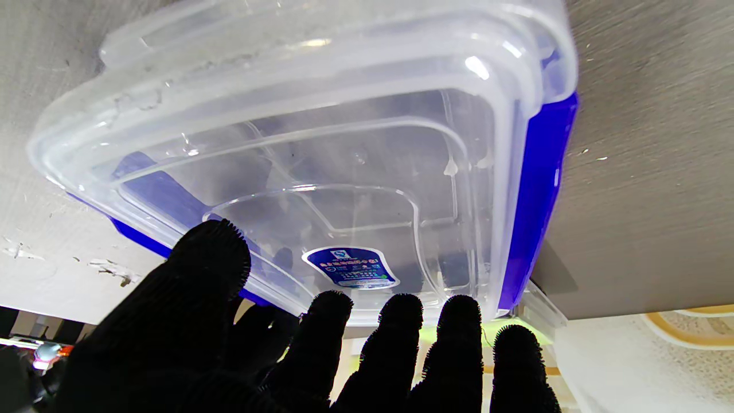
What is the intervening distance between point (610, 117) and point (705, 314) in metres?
0.40

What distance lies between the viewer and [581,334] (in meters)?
0.43

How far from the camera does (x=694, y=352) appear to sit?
353mm

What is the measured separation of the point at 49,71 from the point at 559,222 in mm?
321

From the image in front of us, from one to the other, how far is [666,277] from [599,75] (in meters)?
0.29

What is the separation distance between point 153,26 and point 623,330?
554 mm

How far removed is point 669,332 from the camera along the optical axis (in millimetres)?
373

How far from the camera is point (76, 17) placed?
0.12m

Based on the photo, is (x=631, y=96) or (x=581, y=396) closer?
(x=631, y=96)

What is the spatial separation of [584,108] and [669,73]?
30mm

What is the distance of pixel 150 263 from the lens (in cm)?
38.6

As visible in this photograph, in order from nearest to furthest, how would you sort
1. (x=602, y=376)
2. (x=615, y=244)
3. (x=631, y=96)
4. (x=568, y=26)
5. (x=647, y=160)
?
(x=568, y=26), (x=631, y=96), (x=647, y=160), (x=615, y=244), (x=602, y=376)

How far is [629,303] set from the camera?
1.221 ft

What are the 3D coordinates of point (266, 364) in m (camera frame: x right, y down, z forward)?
(-0.069, 0.108, 0.234)

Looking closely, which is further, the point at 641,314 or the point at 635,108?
the point at 641,314

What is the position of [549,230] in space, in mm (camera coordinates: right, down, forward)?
(150, 9, 246)

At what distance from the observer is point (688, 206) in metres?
0.20

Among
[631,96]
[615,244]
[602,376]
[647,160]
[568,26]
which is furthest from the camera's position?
[602,376]

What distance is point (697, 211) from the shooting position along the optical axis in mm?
205

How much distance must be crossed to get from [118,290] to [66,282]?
7.7cm

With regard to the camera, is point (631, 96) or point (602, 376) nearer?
point (631, 96)

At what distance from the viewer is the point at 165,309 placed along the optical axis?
0.06 m

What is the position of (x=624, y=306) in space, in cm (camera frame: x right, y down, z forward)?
(32.6, 10.6, 38.1)
